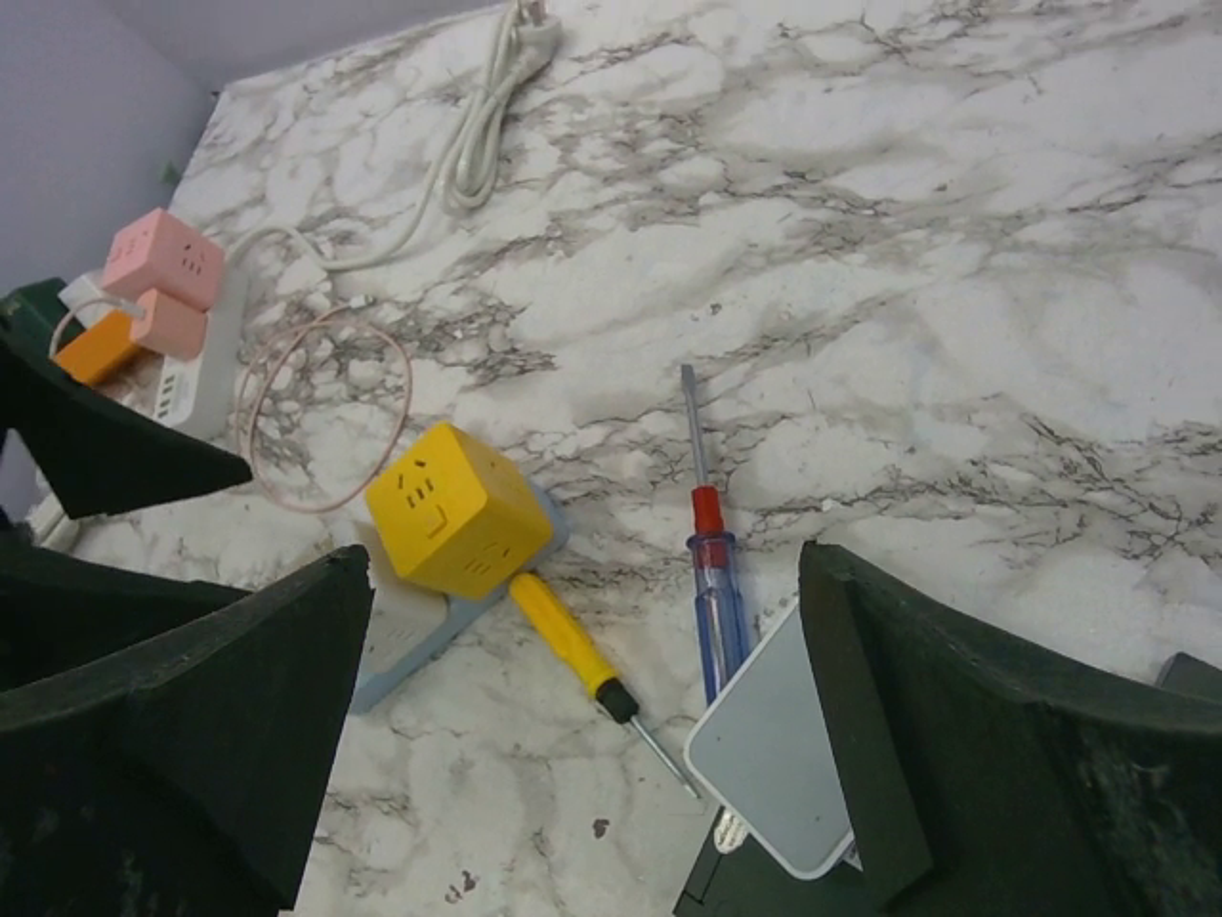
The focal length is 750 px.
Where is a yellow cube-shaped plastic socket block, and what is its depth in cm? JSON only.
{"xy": [461, 520], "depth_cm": 34.1}
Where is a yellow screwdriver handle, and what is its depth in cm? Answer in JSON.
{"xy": [531, 593], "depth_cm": 39.3}
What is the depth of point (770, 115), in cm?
45.5
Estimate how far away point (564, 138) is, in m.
0.532
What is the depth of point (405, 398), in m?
0.512
